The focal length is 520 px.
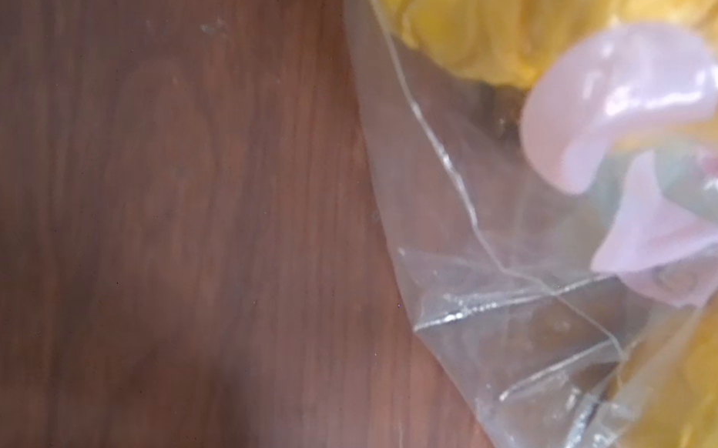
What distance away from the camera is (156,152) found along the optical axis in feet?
0.314

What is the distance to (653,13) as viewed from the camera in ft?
0.217

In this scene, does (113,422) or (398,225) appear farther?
(398,225)

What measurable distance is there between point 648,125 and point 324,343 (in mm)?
72

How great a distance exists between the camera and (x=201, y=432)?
0.326ft

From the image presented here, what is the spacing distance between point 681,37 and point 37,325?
10.3 cm

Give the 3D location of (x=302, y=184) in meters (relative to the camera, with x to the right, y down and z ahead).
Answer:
(-0.012, -0.007, 0.110)

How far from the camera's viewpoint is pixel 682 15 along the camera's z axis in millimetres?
67

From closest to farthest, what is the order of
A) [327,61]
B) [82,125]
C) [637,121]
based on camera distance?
[637,121] < [82,125] < [327,61]

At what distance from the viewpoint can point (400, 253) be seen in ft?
0.397

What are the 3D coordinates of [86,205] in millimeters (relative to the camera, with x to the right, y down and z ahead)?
(-47, -2, 90)

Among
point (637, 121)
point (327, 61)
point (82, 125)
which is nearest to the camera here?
point (637, 121)

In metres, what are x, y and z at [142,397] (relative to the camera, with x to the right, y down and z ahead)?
(-0.040, 0.031, 0.094)

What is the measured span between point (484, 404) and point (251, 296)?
0.233ft

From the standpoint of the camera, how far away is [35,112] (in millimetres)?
86

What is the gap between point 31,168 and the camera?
8.6 centimetres

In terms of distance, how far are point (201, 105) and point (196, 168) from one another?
1.1 cm

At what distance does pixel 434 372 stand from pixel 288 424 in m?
0.040

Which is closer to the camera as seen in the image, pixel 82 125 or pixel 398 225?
pixel 82 125

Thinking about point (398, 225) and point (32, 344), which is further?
point (398, 225)

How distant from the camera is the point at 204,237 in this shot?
100 mm

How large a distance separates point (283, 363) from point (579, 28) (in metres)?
0.078

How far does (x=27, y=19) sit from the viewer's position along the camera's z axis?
8.6 centimetres
